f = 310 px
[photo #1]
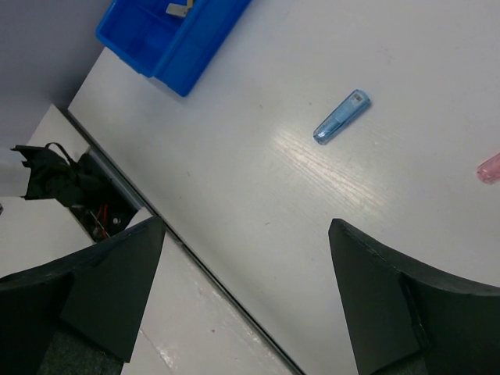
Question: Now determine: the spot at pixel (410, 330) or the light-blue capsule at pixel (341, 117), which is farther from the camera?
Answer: light-blue capsule at pixel (341, 117)

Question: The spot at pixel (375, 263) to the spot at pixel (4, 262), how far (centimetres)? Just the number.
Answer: 86.6

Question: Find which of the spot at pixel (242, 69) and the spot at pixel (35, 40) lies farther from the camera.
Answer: spot at pixel (35, 40)

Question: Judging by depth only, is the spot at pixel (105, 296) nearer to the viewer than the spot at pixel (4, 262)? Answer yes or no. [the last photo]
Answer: Yes

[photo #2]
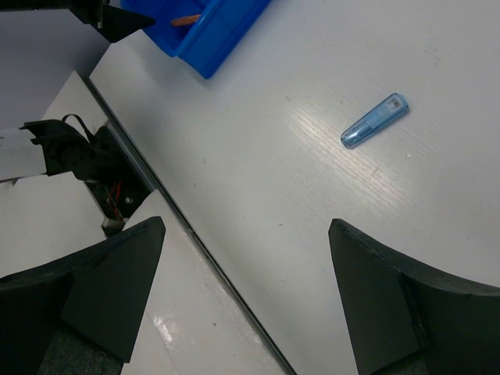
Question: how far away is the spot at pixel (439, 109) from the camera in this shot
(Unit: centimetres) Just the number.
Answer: 34.3

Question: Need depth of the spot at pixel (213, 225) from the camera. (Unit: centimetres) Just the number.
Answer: 46.1

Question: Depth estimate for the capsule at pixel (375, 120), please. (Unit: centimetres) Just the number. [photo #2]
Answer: 36.2

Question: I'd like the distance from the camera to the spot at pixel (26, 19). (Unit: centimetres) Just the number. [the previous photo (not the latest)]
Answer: 58.9

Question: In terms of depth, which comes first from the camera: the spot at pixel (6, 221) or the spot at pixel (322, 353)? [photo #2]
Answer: spot at pixel (322, 353)

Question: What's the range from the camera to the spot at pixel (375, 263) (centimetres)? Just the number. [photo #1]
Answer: 9.0

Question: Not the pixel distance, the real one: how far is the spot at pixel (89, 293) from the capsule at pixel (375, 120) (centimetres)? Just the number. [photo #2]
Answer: 35.1

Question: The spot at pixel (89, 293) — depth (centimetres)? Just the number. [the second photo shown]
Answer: 8.7

